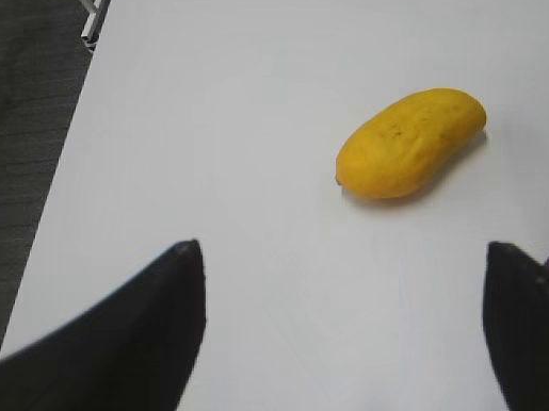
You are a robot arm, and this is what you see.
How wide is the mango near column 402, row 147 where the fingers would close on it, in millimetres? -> I'd say 61 millimetres.
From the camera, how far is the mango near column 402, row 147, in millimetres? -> About 366 millimetres from the camera.
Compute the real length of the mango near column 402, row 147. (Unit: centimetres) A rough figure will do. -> My estimate is 11 centimetres.
